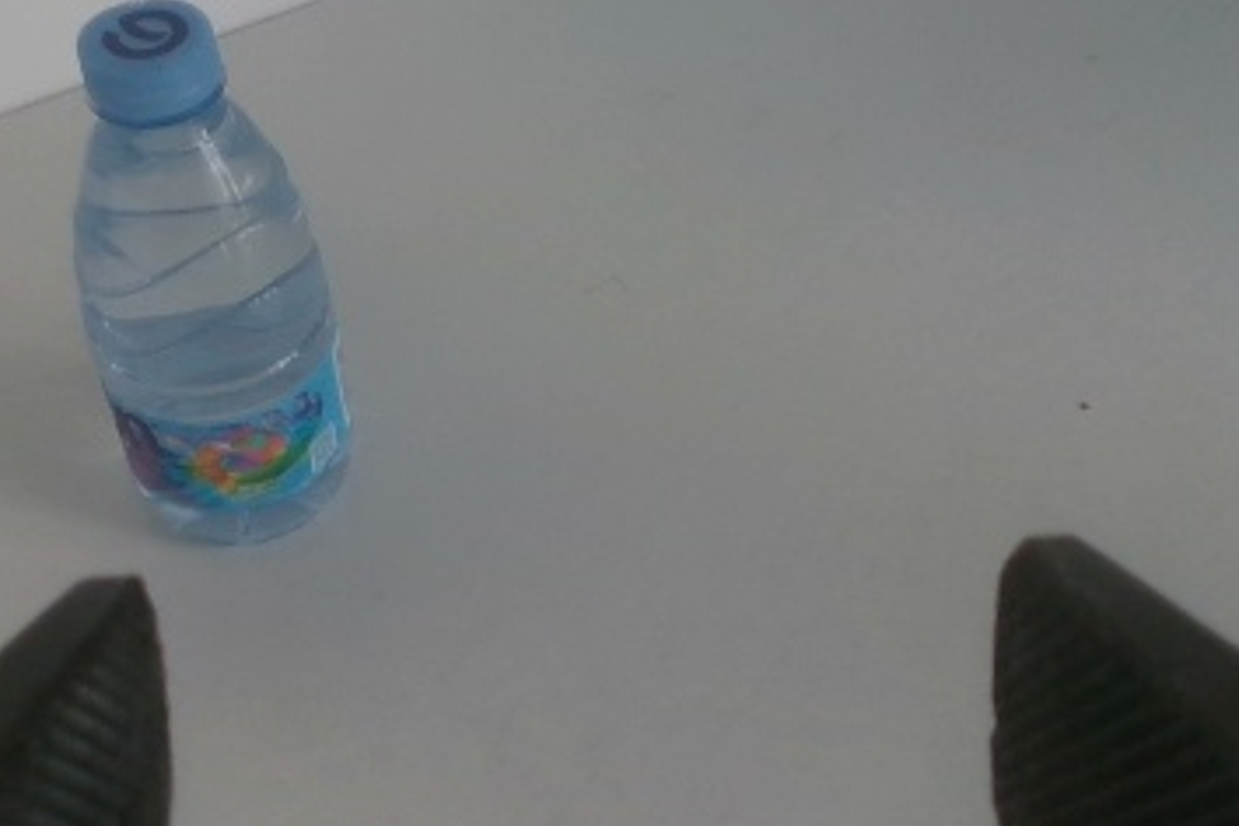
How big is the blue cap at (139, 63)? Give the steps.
True size ≈ 3.1 cm
Edges: (84, 80), (215, 42)
Size in pixels = √((215 - 84)² + (80 - 42)²) = 136 px
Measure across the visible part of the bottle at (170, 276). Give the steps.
True size ≈ 6.1 cm
Edges: (83, 299), (314, 241)
Size in pixels = √((314 - 83)² + (299 - 241)²) = 238 px
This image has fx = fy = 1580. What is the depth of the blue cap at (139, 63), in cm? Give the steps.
Depth = focal length × true size / size in pixels = 1580 × 3.1 / 136 = 36.0 cm
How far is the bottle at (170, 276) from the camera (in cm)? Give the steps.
Depth = focal length × true size / size in pixels = 1580 × 6.1 / 238 = 40.5 cm
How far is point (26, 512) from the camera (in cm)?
47.6
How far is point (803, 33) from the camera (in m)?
0.645
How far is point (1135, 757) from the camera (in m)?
0.094
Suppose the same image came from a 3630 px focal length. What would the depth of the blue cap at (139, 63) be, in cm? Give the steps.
Depth = focal length × true size / size in pixels = 3630 × 3.1 / 136 = 82.7 cm
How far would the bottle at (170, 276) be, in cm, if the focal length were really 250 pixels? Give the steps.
Depth = focal length × true size / size in pixels = 250 × 6.1 / 238 = 6.4 cm
